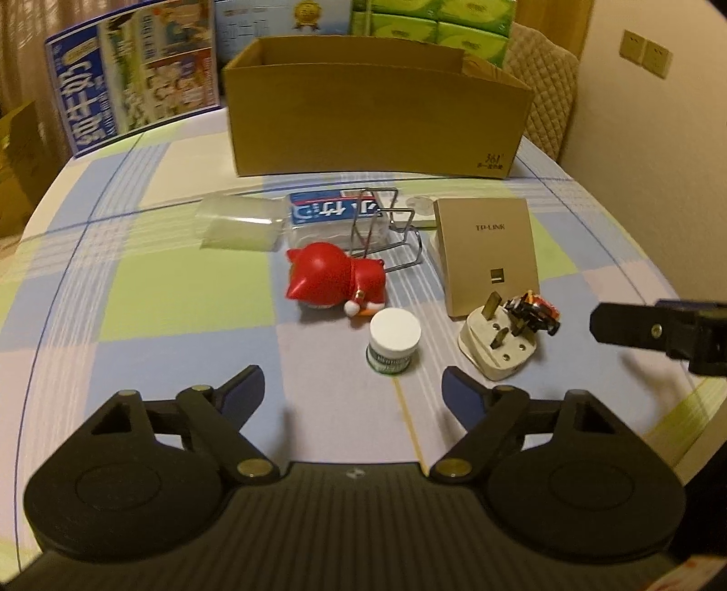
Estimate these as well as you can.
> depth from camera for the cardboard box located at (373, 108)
roughly 305 millimetres
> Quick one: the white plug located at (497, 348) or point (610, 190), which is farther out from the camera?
point (610, 190)
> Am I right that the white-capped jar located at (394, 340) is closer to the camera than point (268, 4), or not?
yes
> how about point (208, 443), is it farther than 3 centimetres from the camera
yes
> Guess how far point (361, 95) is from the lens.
roughly 292 millimetres
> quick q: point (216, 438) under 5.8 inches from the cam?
yes
